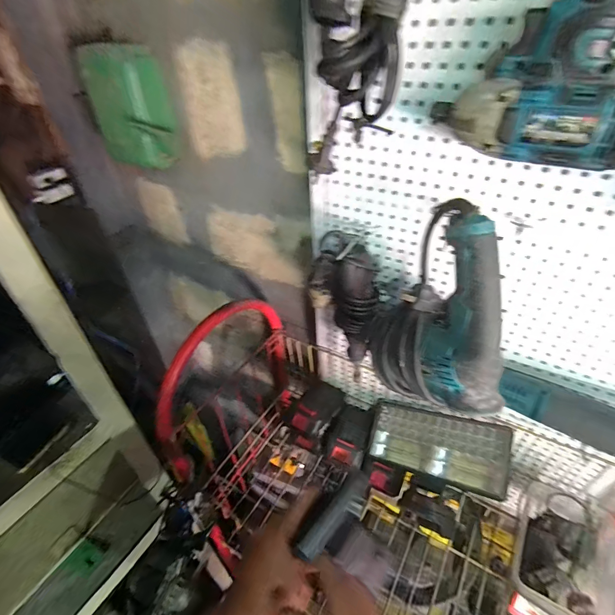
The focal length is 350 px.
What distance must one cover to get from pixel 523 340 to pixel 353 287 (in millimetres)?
230

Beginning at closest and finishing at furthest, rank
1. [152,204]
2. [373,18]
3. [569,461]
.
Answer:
[373,18] < [569,461] < [152,204]

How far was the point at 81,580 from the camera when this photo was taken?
22.52 inches

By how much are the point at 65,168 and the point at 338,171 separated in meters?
0.555

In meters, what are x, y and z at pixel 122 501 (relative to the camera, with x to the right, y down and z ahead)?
(-0.311, 0.326, 0.592)

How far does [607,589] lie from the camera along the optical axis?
44.3cm

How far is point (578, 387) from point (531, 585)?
25.6 centimetres

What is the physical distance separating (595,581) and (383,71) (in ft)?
2.167

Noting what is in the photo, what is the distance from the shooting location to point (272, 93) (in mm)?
476

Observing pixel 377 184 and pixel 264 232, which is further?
pixel 264 232

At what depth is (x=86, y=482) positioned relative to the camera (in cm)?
63.6

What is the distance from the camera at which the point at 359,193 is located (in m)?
0.449

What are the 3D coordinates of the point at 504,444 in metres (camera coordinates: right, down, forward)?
(0.293, 0.204, 0.524)

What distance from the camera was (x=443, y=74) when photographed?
0.332 meters

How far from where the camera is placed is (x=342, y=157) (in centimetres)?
43.2

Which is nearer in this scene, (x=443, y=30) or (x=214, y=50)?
(x=443, y=30)

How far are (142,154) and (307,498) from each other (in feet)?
1.844

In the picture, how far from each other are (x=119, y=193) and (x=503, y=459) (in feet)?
2.738

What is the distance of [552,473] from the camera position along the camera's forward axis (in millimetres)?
568

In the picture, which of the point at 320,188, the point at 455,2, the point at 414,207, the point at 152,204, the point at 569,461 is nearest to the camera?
the point at 455,2

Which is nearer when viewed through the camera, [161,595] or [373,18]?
[373,18]

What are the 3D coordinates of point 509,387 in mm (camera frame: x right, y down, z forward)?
(256, 101, 446)

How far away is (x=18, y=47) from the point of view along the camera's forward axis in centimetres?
53.9
